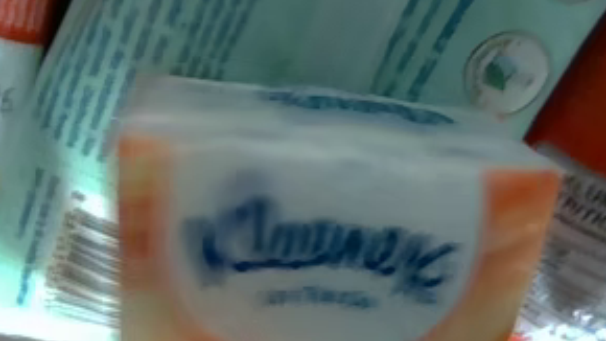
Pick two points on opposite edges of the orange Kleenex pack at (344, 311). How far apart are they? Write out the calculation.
Actual size ≈ 4.6 cm
Edge pixels: (123, 308), (514, 314)
Size in the image = sqrt((514 - 123)^2 + (314 - 308)^2) = 391 px
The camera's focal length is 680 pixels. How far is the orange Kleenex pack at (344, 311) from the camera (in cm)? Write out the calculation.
Distance from the camera = focal length * actual size / size in the image = 680 * 4.6 / 391 = 8.0 cm
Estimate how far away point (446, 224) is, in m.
0.076
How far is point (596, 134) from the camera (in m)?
0.101
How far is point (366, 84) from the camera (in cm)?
9.6
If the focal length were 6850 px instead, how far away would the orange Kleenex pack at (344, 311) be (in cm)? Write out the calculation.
Distance from the camera = focal length * actual size / size in the image = 6850 * 4.6 / 391 = 80.6 cm
